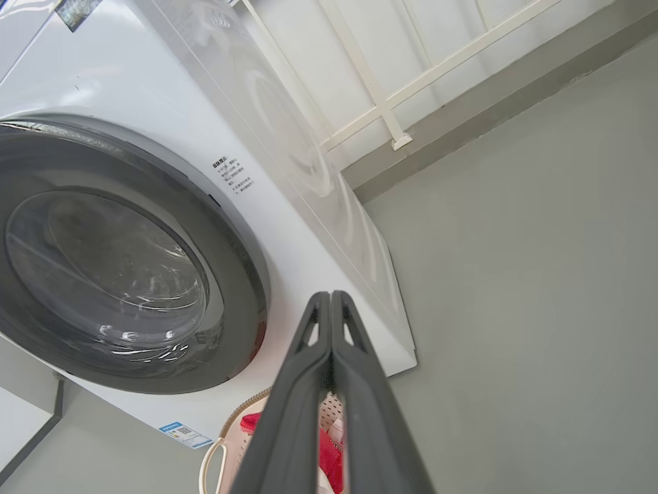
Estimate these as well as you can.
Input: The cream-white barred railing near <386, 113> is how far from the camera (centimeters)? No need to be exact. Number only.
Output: 112
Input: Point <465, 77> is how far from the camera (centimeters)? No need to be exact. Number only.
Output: 118
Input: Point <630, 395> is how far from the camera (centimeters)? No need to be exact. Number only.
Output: 40
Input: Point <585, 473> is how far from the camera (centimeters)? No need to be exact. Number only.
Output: 38
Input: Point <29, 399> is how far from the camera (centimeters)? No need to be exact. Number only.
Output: 130
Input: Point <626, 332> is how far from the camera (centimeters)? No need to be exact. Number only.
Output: 46
